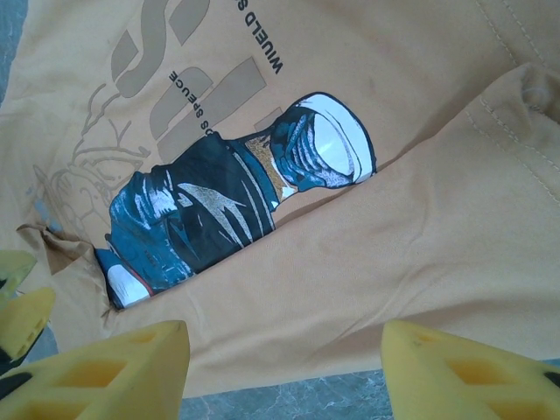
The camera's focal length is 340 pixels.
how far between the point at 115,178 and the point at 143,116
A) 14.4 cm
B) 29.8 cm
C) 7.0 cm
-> C) 7.0 cm
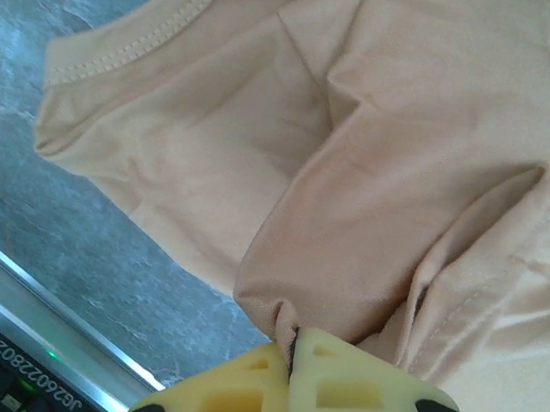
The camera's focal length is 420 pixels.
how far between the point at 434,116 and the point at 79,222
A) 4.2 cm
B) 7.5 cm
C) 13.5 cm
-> C) 13.5 cm
